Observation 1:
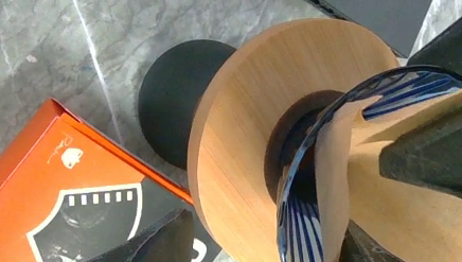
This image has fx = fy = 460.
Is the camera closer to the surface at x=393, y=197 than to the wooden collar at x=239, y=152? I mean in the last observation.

yes

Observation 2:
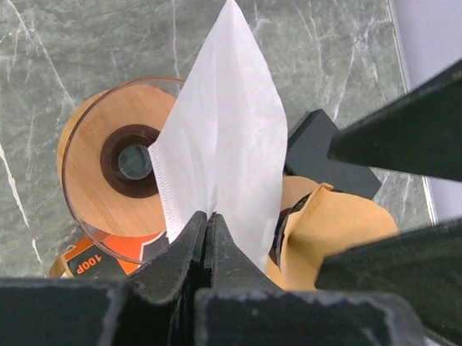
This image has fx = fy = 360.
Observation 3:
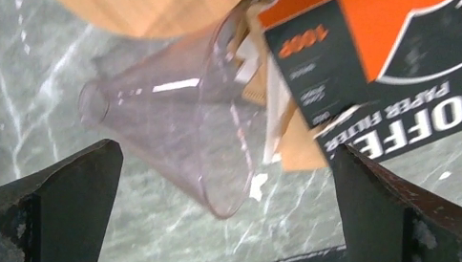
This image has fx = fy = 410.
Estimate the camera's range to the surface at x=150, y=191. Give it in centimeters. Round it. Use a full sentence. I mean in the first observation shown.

In camera coordinates, the surface at x=150, y=191 has a depth of 27 cm.

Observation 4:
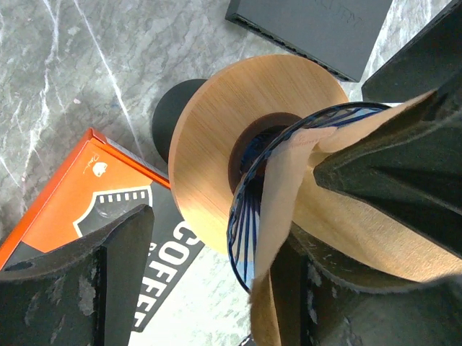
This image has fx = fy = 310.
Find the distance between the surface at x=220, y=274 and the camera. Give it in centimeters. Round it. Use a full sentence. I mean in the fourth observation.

The estimated depth of the surface at x=220, y=274 from the camera is 37 cm.

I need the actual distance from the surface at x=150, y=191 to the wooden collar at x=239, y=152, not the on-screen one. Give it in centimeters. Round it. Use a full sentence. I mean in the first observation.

The real-world distance between the surface at x=150, y=191 and the wooden collar at x=239, y=152 is approximately 10 cm.

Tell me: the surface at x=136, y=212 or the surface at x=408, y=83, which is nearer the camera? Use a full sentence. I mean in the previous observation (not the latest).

Depth-wise, of the surface at x=136, y=212 and the surface at x=408, y=83, the nearer is the surface at x=408, y=83.

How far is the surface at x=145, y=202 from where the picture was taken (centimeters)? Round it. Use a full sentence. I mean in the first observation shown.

Relative to the camera, the surface at x=145, y=202 sits at a depth of 27 cm.

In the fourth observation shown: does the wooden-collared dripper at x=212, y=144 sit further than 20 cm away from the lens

no

